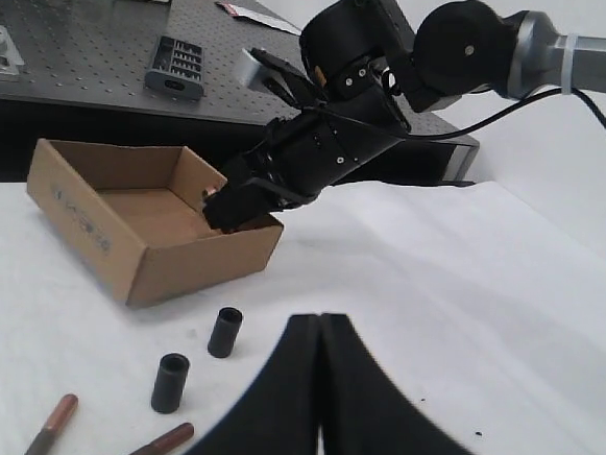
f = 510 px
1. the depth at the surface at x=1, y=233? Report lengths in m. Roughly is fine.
around 0.41 metres
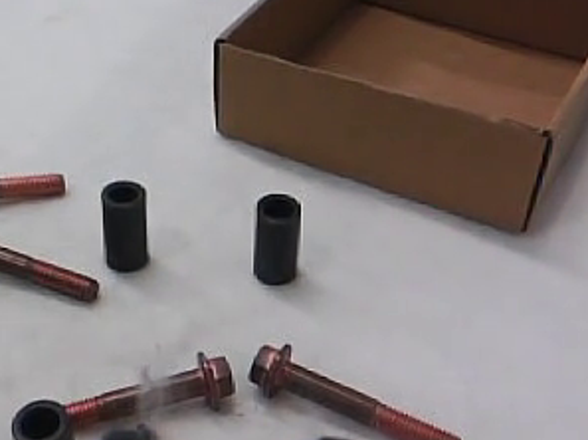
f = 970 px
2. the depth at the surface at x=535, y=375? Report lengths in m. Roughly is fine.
around 0.34 metres
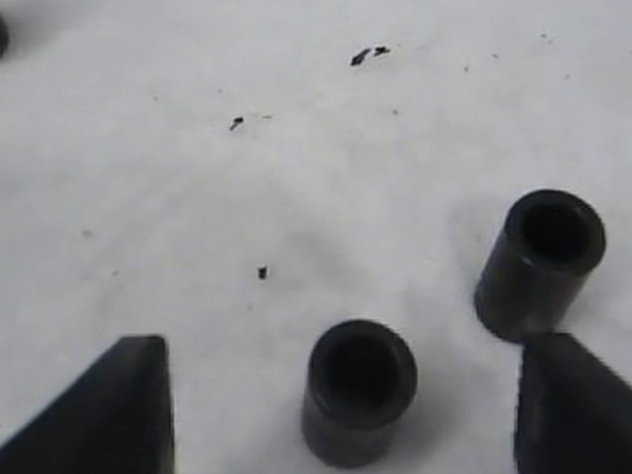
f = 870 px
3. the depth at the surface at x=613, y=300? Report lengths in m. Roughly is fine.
around 0.18 metres
